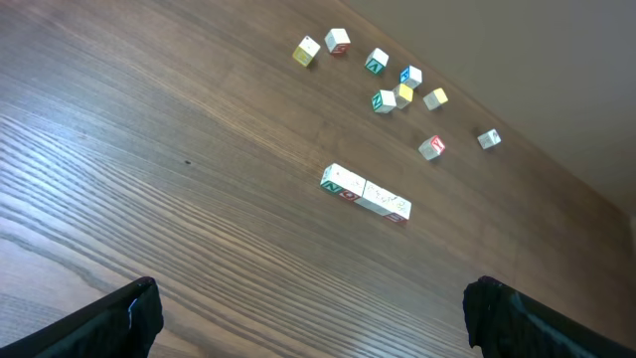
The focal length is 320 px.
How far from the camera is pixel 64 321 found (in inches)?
2.61

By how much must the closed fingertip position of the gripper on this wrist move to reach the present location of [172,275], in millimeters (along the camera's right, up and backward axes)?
(-166, -76, -270)

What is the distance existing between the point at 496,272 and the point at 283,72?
53.2cm

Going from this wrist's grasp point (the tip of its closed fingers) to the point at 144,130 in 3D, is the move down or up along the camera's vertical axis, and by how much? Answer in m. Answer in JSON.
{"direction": "up", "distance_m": 0.095}

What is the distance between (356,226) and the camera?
49.6cm

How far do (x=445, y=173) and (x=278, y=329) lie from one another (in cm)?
42.1

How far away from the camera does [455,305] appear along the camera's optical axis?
536 mm

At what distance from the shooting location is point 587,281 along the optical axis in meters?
0.731

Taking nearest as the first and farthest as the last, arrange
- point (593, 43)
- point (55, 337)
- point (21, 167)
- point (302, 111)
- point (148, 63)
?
point (55, 337) < point (21, 167) < point (148, 63) < point (302, 111) < point (593, 43)

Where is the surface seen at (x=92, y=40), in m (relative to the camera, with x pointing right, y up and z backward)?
(-0.287, 0.177, -0.405)

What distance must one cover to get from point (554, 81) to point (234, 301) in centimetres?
72.8

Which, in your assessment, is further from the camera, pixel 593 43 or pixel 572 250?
pixel 572 250

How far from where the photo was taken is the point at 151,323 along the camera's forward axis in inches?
3.60

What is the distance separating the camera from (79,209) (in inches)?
13.59

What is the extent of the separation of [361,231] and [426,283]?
14.5 cm

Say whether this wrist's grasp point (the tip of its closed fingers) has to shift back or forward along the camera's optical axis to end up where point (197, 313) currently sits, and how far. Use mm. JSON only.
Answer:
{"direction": "forward", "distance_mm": 270}

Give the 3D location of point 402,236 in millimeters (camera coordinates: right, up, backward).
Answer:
(138, -92, -530)

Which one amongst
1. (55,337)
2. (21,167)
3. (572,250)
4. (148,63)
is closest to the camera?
(55,337)

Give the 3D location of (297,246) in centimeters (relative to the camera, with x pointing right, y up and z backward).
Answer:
(-2.9, -9.1, -44.4)

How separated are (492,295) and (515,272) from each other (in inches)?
25.79

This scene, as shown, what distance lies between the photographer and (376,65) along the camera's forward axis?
603 mm

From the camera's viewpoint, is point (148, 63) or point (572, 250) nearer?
point (148, 63)

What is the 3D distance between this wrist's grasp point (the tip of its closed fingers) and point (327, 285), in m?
0.369

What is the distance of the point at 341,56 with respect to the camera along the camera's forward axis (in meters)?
0.594

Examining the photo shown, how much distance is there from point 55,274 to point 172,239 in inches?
4.41

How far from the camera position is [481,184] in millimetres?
664

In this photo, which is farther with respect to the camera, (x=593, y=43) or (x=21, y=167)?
(x=593, y=43)
